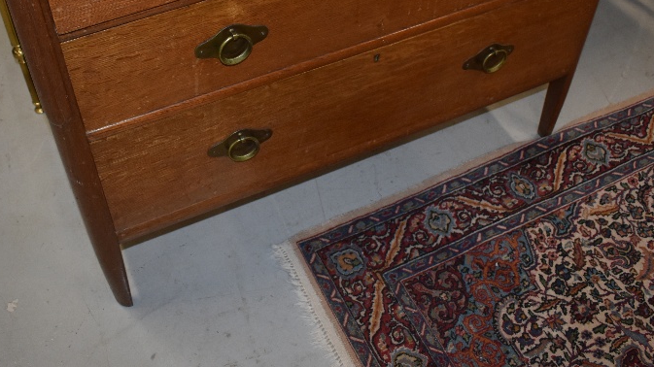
1. How far is point (375, 200) from the bottom drawer seen at (337, 109) (centimeters)? Just the number.
37
2. Give me the depth of the middle drawer seen at (334, 9). Report lengths in centimeters. Just the number.
188
3. please estimate depth for the bottom drawer seen at (337, 109)
Report lengths in centimeters. Just the number.
204
4. Find the distance between point (396, 277) and the camera. Report lengths in centimeters. Just the number.
219
5. How far back from the lens is point (602, 147) (centimeters)? Just the number.
244
6. Estimate the camera's range to point (603, 259). Report lengths in centimeters. Just the number.
222
7. I want to know how far point (375, 200) is from the camera. Report lengths in centimeters. Just the number.
233
